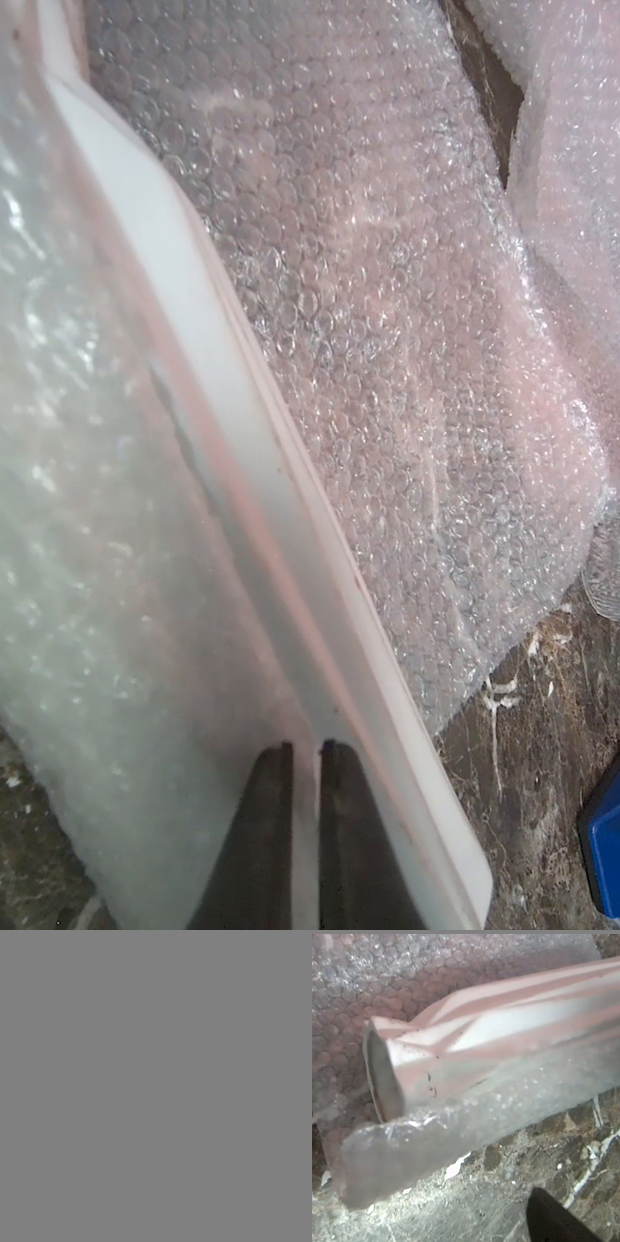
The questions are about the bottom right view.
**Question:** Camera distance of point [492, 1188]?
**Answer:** ~21.5 centimetres.

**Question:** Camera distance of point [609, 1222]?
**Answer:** ~27.7 centimetres.

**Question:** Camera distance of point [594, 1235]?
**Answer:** ~8.5 centimetres.

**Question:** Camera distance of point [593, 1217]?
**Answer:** ~26.7 centimetres.

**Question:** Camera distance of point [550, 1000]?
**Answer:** ~14.9 centimetres.

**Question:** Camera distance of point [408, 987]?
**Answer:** ~18.2 centimetres.

